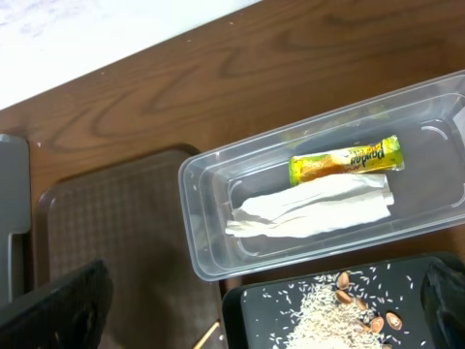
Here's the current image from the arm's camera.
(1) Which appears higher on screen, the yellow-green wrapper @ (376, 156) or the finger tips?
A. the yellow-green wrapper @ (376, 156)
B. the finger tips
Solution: A
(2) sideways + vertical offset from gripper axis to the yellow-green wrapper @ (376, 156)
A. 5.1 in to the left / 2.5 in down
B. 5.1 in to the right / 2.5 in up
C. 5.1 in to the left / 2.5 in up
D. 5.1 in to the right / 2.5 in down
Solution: D
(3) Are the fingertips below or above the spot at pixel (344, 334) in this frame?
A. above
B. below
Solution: A
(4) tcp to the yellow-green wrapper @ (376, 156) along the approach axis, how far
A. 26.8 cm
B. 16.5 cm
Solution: A
